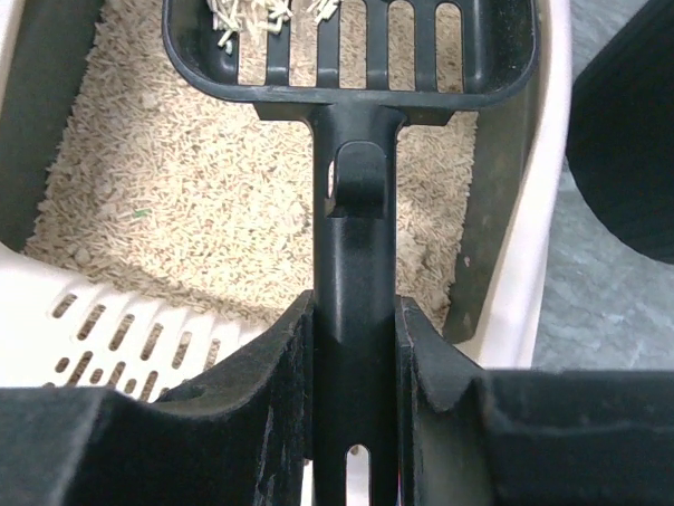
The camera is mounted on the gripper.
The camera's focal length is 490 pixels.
What's the camera depth reading for the spot at pixel (x=283, y=459)? -> Approximately 89 mm.
How far apart, point to point, are the spot at pixel (x=477, y=34) and the spot at pixel (x=66, y=371)? -> Approximately 188 mm.
From the viewpoint of this shot, is the spot at pixel (x=94, y=470) under 20 mm away? Answer yes or no. -> No.
Estimate the distance between the camera and the spot at pixel (x=25, y=34). -> Approximately 207 mm.
Compared with the spot at pixel (x=477, y=34), is the spot at pixel (x=606, y=293) farther from the camera? Answer yes or no. -> Yes.
closer to camera: the spot at pixel (x=288, y=325) or the spot at pixel (x=66, y=371)? -> The spot at pixel (x=288, y=325).
